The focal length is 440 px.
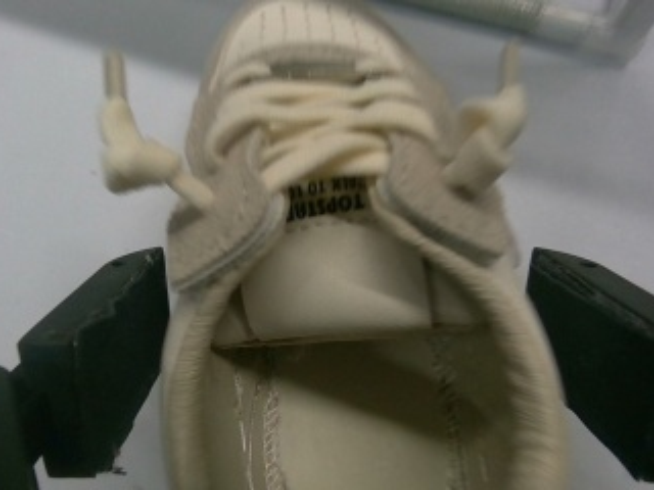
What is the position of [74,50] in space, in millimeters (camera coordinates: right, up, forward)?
(-99, 77, 168)

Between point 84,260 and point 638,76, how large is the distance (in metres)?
0.195

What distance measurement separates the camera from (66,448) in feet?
0.199

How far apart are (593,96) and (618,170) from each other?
0.029 meters

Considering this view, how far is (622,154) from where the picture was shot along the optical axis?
14.6 centimetres

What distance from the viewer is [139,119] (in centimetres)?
15.3

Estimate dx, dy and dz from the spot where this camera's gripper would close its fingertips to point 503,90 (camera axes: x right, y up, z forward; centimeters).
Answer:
(5.7, 6.1, 4.1)

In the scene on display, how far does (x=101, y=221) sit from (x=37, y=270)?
0.93 inches

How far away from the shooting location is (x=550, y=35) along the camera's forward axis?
0.529 ft

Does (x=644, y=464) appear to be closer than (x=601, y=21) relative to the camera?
Yes

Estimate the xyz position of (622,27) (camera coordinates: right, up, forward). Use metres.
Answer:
(0.097, 0.072, 0.151)

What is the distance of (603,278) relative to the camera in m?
0.081

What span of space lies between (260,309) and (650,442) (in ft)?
0.197

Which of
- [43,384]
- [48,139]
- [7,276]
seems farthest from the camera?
[48,139]

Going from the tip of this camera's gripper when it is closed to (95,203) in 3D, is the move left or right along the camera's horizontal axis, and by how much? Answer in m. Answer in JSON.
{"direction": "left", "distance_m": 0.079}

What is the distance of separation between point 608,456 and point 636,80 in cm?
12.5

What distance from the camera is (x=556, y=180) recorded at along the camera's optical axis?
0.142m

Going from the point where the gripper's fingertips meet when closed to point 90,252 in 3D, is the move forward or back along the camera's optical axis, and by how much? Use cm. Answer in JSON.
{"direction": "forward", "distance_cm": 2.1}

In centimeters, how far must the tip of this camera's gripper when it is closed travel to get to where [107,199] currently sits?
8.4

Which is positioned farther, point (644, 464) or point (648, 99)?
point (648, 99)

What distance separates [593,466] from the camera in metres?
0.107

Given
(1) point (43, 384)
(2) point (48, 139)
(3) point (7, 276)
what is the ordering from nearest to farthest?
(1) point (43, 384) < (3) point (7, 276) < (2) point (48, 139)

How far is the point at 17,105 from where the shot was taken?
0.517ft

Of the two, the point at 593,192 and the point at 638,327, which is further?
the point at 593,192

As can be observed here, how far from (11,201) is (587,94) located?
198 millimetres

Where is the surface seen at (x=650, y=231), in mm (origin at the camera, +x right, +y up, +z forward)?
(95, 4, 135)

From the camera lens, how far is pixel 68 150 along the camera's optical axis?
14.9cm
